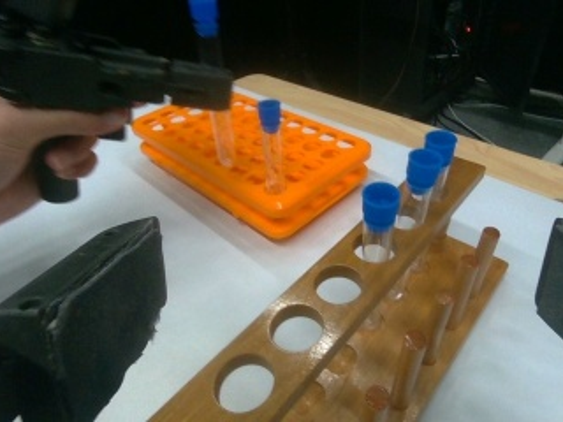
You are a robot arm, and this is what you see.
Can you tell whether the test tube at (380,192) is broader than 30 mm? Write 1 for yes and 0 for no. 0
hey which is further back, the orange rack at (326,153) or the test tube at (380,192) The orange rack is further away.
